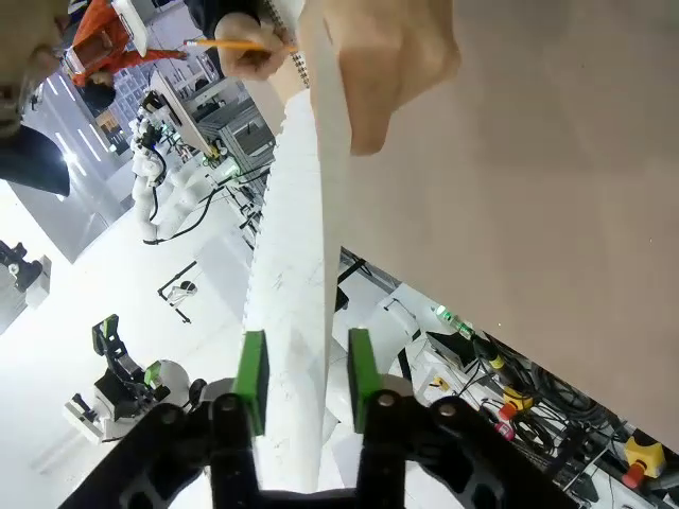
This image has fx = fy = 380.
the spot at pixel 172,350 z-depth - 267 cm.
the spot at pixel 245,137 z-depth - 213 cm.
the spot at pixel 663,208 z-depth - 17 cm.
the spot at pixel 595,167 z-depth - 21 cm.
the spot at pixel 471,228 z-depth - 39 cm.
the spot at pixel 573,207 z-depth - 25 cm.
